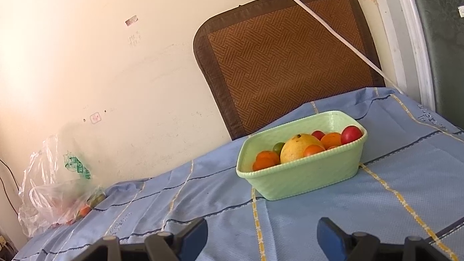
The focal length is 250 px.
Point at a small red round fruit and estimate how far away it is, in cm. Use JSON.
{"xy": [351, 133], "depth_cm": 28.4}
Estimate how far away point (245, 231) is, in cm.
28.3
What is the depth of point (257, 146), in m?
0.43
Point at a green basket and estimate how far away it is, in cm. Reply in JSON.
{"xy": [334, 165], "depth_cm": 28.5}
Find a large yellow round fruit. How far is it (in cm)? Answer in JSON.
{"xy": [293, 150], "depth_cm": 31.7}
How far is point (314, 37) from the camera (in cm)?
47.2
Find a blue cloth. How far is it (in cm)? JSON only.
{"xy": [462, 198], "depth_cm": 18.9}
